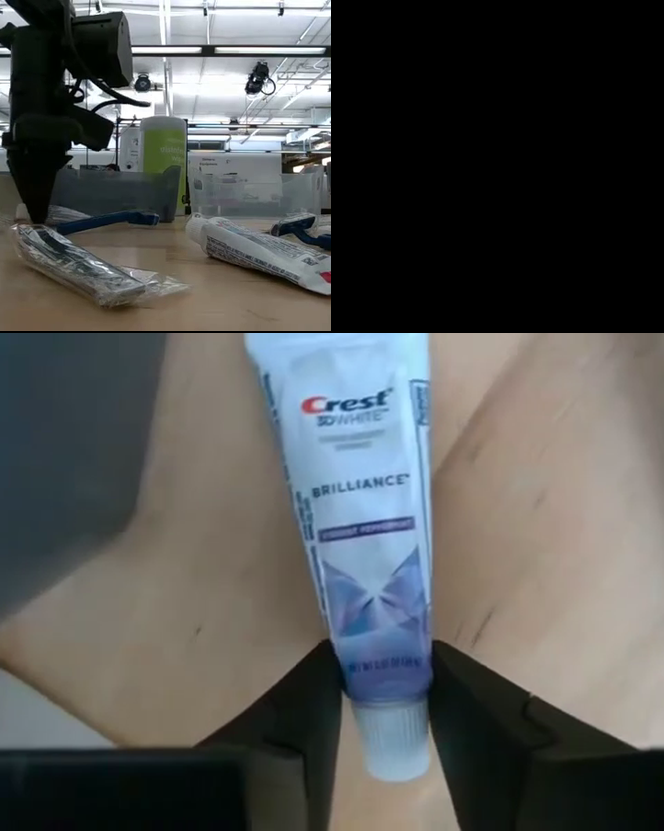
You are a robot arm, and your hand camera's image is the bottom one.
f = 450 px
1. How far from the white cap at 394,743 is the white Crest toothpaste tube at 361,514, in centimetres?
around 5.0 cm
2. Before the grasp: does the white cap at 394,743 fit within a 3 cm grip aperture? Yes or no?
yes
3. How far away does the white Crest toothpaste tube at 361,514 sit from the point where this was shot, in centimetres?
around 8.3 cm
